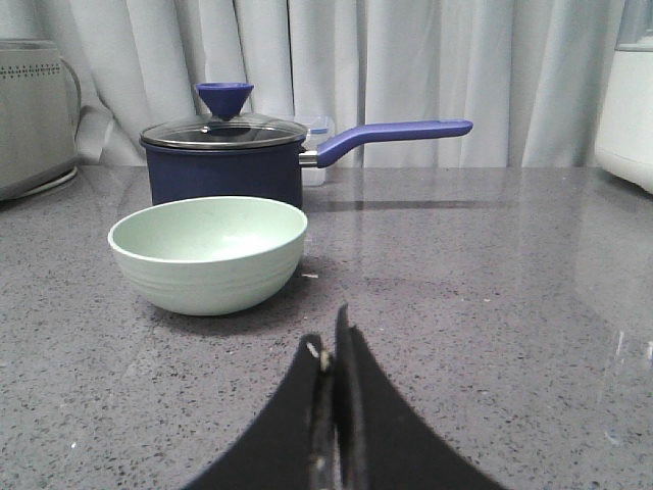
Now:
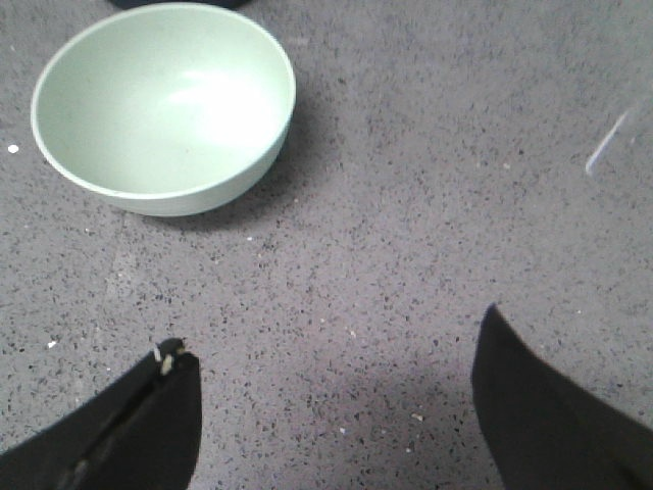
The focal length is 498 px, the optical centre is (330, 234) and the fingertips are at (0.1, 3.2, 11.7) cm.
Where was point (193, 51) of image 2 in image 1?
[233, 232]
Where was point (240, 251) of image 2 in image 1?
[253, 347]
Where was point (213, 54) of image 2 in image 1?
[248, 234]
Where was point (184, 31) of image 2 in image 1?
[226, 216]
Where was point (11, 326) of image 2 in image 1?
[29, 393]
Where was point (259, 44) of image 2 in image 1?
[284, 217]
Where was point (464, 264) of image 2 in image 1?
[461, 354]
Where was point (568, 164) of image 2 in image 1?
[540, 300]
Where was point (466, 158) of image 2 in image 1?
[451, 297]
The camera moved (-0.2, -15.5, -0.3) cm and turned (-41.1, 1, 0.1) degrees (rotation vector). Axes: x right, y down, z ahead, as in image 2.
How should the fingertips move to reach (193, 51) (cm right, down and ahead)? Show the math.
Same point in image 1: (233, 232)
Lens distortion: small
Without the rotation = (233, 232) rotated by (41.1, -1, -0.1) degrees = (189, -205)
Disparity in y = -205 − 51 = -256 px
Pixels from centre = -205 − 234 = -439 px
Depth = (focal length × move down − pixels from centre × move ahead) / disparity = (498 × (-15.5) − (-439) × (-0.3)) / (-256) = (-7719 − 131.7) / (-256) = -7850.7 / (-256) = 30.7 cm
Right of the camera ≈ -8.4 cm
Down from the camera ≈ -11.1 cm
Offset = (right, down, depth) − fingertips = (-8.4, -11.1, 30.7) − (0.1, 3.2, 11.7) = (-8.5, -14.3, 19.0) cm
Between the fingers? no
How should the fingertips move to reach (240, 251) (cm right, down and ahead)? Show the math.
Same point in image 1: (253, 347)
Lens distortion: small
Without the rotation = (253, 347) rotated by (41.1, -1, -0.1) degrees = (235, -34)
Disparity in y = -34 − 251 = -285 px
Pixels from centre = -34 − 234 = -268 px
Depth = (focal length × move down − pixels from centre × move ahead) / disparity = (498 × (-15.5) − (-268) × (-0.3)) / (-285) = (-7719 − 80.4) / (-285) = -7799.4 / (-285) = 27.4 cm
Right of the camera = (x − centre x) × depth / focal length = (240 − 330) × 27.4 / 498 = -5.0 cm
Down from the camera = (y − centre y) × depth / focal length = (251 − 234) × 27.4 / 498 = 0.9 cm
Offset = (right, down, depth) − fingertips = (-5.0, 0.9, 27.4) − (0.1, 3.2, 11.7) = (-5.1, -2.3, 15.7) cm
Between the fingers? no
